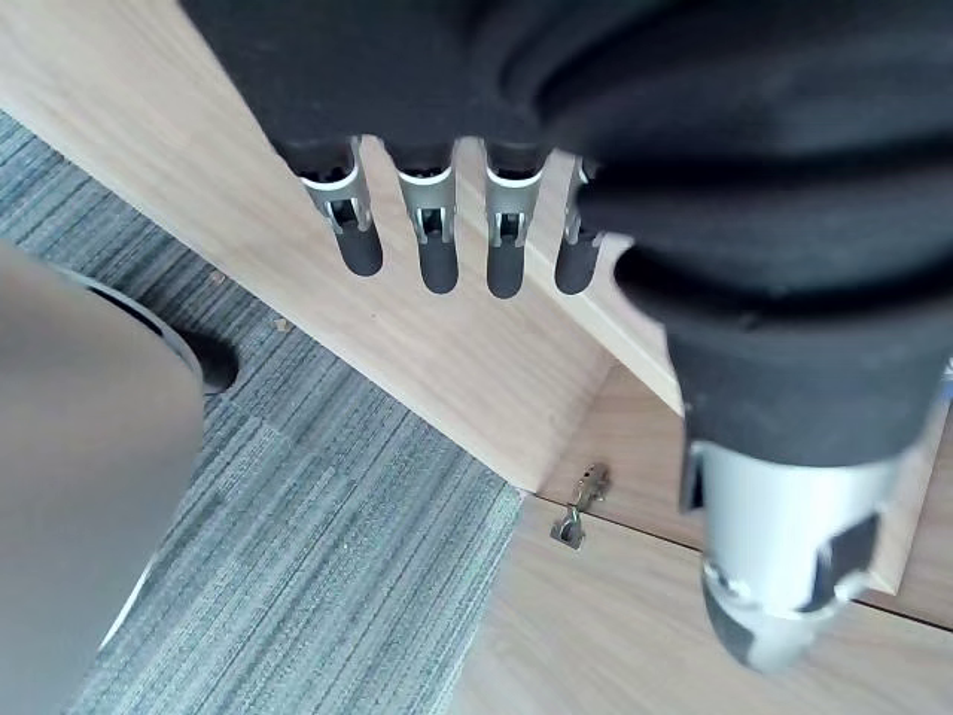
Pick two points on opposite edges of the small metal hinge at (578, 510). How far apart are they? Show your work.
Physical size ≈ 10.4 cm
Edges: (563, 543), (602, 464)
Size in the image = √((602 - 563)² + (543 - 464)²) = 88 px
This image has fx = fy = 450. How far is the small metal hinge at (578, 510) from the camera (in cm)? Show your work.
Distance from the camera = focal length × physical size / size in the image = 450 × 10.4 / 88 = 53.2 cm
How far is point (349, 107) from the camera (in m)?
0.070
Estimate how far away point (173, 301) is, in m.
0.520
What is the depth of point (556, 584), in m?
0.512
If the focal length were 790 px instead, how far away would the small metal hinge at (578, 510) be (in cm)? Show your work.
Distance from the camera = focal length × physical size / size in the image = 790 × 10.4 / 88 = 93.4 cm
